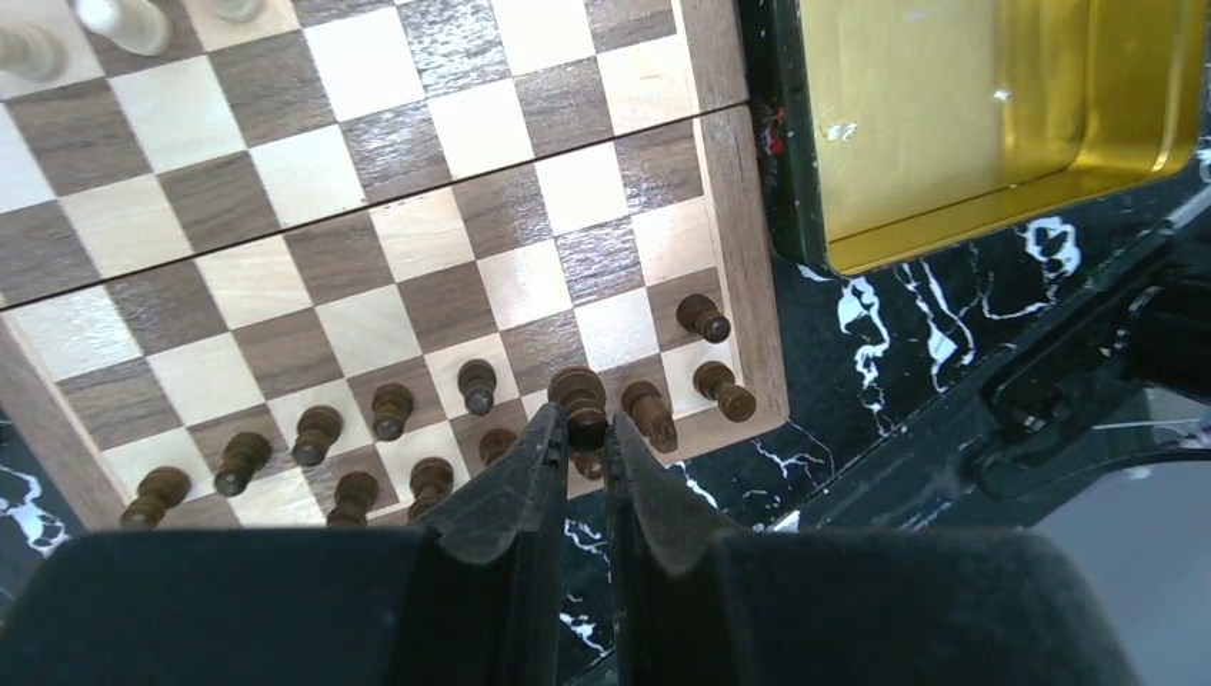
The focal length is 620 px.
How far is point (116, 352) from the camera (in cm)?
21.5
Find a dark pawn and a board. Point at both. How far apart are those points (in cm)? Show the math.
Dark pawn: at (246, 453), depth ≈ 22.6 cm
Board: at (523, 260), depth ≈ 23.5 cm
Gap in the image plane ≈ 12.5 cm
Depth gap = 23.5 - 22.6 = 0.9 cm
Straight-line distance = √(gap in the image plane² + depth gap²) = √(12.5² + 0.9²) = 12.5 cm
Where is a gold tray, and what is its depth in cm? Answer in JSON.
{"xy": [1003, 107], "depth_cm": 27.9}
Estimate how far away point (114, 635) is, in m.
0.030
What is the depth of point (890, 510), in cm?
35.1
